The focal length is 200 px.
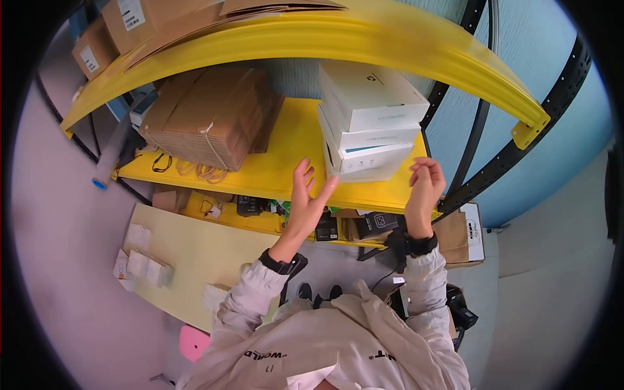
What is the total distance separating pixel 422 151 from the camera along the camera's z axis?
602mm

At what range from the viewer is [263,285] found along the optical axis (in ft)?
1.146

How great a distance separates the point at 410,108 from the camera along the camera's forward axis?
31.7 cm

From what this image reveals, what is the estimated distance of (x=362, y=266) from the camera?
1.473 meters

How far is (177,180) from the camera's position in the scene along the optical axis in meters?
0.541

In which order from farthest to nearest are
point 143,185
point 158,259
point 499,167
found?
point 143,185, point 158,259, point 499,167

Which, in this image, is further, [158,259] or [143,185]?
[143,185]

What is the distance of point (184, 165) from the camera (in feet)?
1.777

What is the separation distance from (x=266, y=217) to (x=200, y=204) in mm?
409

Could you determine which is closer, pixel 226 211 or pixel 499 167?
pixel 499 167

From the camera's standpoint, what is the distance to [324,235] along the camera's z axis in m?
0.888

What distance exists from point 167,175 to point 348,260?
53.68 inches

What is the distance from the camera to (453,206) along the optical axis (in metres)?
0.459

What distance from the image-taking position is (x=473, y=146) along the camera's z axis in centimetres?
38.2

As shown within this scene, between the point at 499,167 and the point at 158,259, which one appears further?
the point at 158,259

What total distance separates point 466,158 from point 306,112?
0.535 meters

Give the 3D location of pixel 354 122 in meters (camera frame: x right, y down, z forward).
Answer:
(0.062, -0.117, 0.314)

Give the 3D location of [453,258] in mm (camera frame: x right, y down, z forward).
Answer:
(873, 418, 1010)

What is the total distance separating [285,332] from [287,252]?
6.32 inches

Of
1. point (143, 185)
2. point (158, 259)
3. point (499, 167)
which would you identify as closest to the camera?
point (499, 167)

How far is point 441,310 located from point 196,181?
2.371 ft

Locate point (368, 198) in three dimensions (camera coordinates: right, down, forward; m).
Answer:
(0.140, 0.014, 0.536)

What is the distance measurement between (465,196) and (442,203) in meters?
0.095
